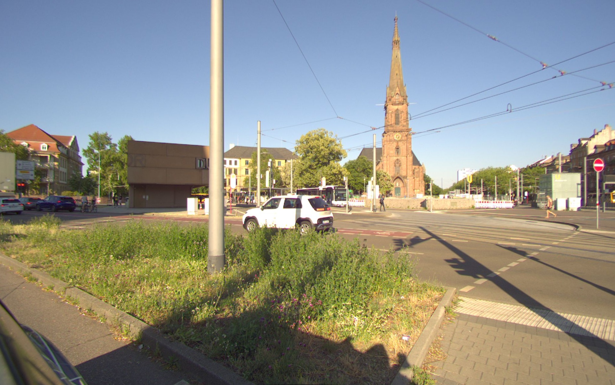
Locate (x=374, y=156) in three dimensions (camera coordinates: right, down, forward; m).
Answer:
(6.69, -3.21, 29.81)

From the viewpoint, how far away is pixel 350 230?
14937 mm

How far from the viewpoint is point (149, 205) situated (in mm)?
39849

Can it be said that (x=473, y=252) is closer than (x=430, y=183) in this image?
Yes

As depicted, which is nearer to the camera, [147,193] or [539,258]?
[539,258]

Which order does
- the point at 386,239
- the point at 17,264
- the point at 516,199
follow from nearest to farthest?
the point at 17,264
the point at 386,239
the point at 516,199

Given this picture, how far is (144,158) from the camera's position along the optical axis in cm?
3651

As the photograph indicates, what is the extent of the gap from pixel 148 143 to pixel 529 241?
37.0 m

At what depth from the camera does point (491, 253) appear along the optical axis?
8628mm

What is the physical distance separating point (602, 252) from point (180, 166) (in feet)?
123

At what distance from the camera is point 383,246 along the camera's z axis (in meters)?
9.91

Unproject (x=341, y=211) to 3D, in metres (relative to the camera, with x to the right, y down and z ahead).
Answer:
(1.47, 0.74, 12.15)

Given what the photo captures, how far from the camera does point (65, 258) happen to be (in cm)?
654

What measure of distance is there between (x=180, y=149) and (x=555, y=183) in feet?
144

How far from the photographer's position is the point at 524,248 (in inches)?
376

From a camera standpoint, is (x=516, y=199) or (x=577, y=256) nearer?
(x=577, y=256)

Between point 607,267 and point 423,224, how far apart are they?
40.2 feet

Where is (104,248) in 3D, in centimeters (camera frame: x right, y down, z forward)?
(-404, 113, 652)

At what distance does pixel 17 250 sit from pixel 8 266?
5.02 ft

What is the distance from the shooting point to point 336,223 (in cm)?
1176

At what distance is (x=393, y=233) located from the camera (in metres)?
13.7

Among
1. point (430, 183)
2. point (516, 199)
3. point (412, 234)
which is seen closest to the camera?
point (412, 234)

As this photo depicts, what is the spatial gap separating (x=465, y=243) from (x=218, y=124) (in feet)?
29.2
